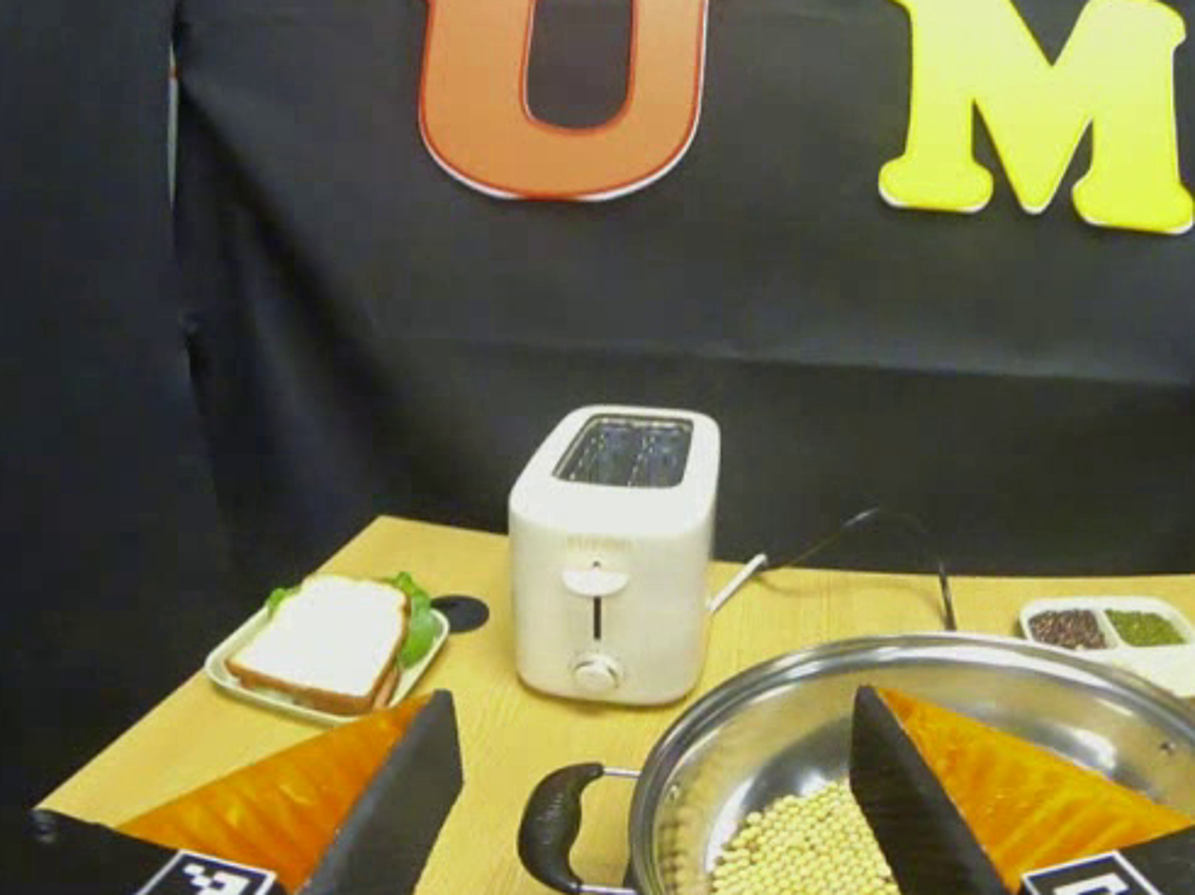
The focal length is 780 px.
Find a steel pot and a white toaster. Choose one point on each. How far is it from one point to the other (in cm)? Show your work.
Steel pot: at (745, 747), depth ~ 28.4 cm
White toaster: at (612, 548), depth ~ 39.3 cm
Offset across the image ~ 9.4 cm
Depth offset = 39.3 - 28.4 = 10.9 cm
Distance = sqrt(offset across the image**2 + depth offset**2) = sqrt(9.4**2 + 10.9**2) = 14.4 cm
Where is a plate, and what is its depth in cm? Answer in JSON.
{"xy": [254, 677], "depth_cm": 35.6}
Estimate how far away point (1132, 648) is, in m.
0.463
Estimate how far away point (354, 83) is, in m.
0.643
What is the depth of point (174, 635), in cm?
62.2
